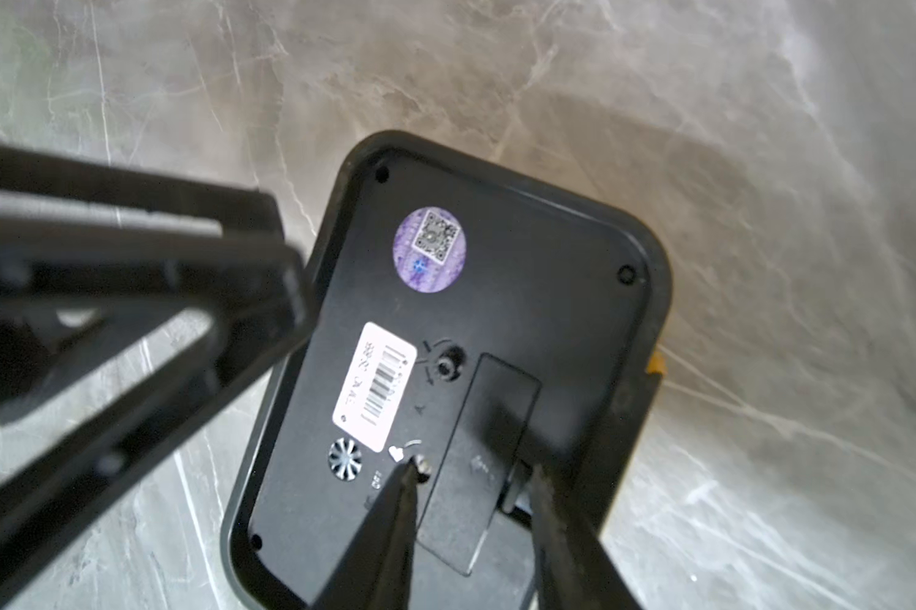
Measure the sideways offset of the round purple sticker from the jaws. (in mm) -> left 13
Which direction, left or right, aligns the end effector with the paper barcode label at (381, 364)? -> left
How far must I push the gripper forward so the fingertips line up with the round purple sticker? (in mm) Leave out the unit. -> 46
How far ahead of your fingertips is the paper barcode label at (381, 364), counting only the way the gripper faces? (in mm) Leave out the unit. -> 34
